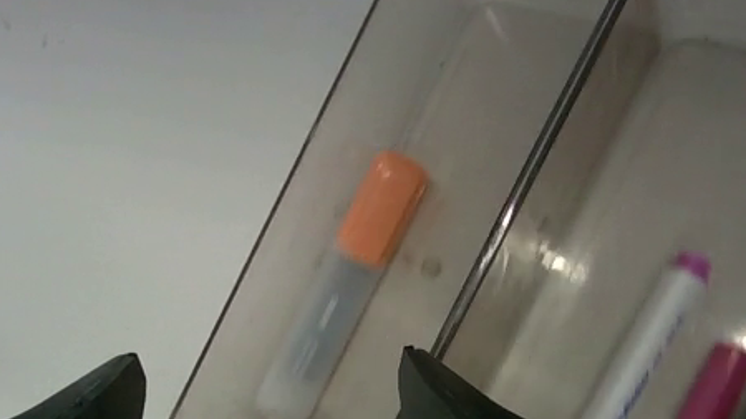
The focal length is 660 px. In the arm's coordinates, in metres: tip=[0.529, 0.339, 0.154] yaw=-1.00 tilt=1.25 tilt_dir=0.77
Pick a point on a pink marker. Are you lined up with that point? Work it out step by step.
Pink marker: at (705, 416)
Going straight down, the gripper lands at: (442, 416)
Error right in the image ≈ 0.085 m
Error up in the image ≈ -0.007 m
Image right, in the arm's axes = (cos(yaw), sin(yaw)) = (cos(-1.00), sin(-1.00)) = (0.540, -0.841)
Image up, in the arm's axes = (-sin(yaw), cos(yaw)) = (0.841, 0.540)
Move = error right × image right + error up × image up = 0.085 × (0.540, -0.841) + (-0.007) × (0.841, 0.540) = (0.040, -0.075) m
Goal = tip + move = (0.529, 0.339) + (0.040, -0.075) = (0.569, 0.264) m
Length of the move = √(0.040² + (-0.075)²) = 0.085 m
Lined up (within 0.02 m)? 0.085 ≥ 0.02, so no
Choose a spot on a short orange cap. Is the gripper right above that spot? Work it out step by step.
Short orange cap: at (387, 197)
Going straight down, the gripper lands at: (442, 416)
Error right in the image ≈ -0.008 m
Error up in the image ≈ 0.082 m
Image right, in the arm's axes = (cos(yaw), sin(yaw)) = (cos(-1.00), sin(-1.00)) = (0.540, -0.841)
Image up, in the arm's axes = (-sin(yaw), cos(yaw)) = (0.841, 0.540)
Move = error right × image right + error up × image up = -0.008 × (0.540, -0.841) + 0.082 × (0.841, 0.540) = (0.065, 0.051) m
Goal = tip + move = (0.529, 0.339) + (0.065, 0.051) = (0.594, 0.390) m
Length of the move = √(0.065² + 0.051²) = 0.083 m
Lined up (within 0.02 m)? 0.083 ≥ 0.02, so no
